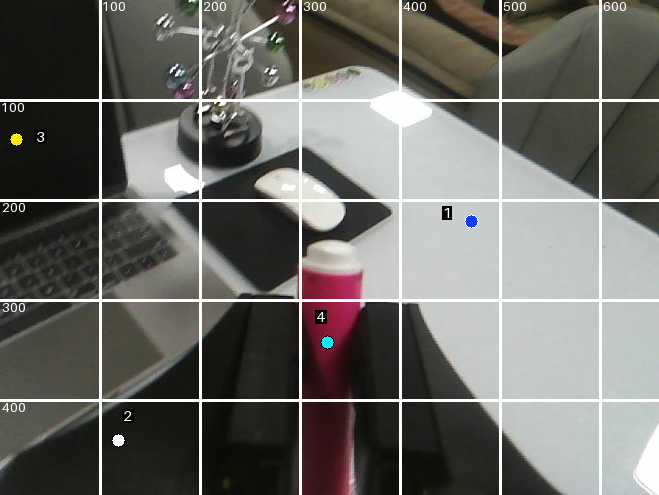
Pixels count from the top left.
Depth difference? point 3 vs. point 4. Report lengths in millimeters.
It's 343mm farther away.
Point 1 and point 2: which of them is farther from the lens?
My answer is point 1.
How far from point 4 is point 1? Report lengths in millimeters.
Approximately 554mm.
